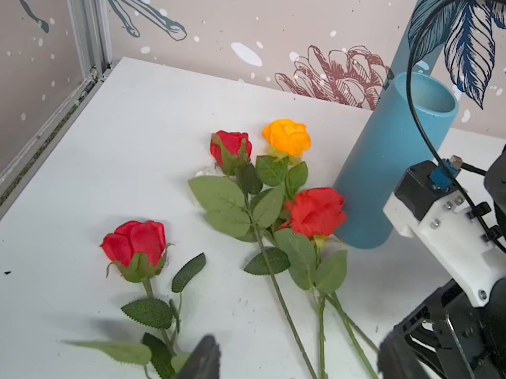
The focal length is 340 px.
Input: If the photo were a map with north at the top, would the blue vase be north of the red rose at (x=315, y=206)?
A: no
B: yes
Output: B
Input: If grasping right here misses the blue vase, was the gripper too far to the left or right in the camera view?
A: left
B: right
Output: A
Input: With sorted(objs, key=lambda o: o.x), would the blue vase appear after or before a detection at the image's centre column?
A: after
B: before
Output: A
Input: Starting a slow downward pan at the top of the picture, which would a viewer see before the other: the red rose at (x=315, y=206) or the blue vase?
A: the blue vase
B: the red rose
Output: A
